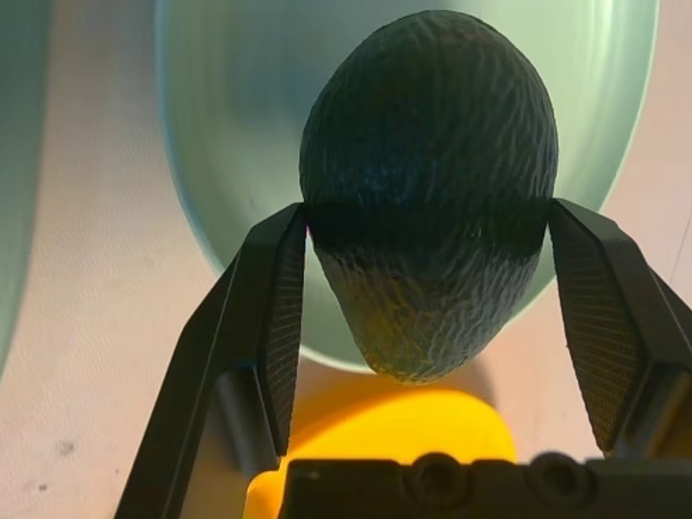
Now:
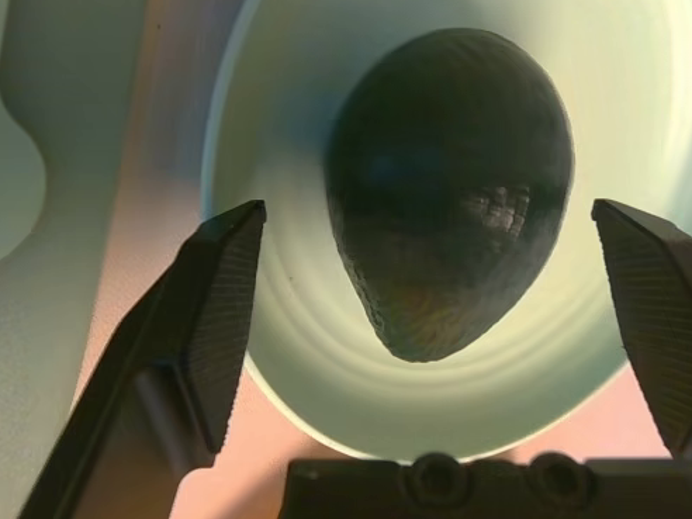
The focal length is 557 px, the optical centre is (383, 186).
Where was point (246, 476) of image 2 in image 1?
hidden
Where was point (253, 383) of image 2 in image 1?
hidden
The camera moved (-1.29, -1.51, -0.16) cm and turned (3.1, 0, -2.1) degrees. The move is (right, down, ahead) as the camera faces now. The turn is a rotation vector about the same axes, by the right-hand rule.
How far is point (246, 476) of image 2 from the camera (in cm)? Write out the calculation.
Match in image 1: hidden, so can't triangulate
Depth ≈ 15.3 cm
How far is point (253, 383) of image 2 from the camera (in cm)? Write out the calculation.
Match in image 1: hidden, so can't triangulate
Depth ≈ 14.6 cm
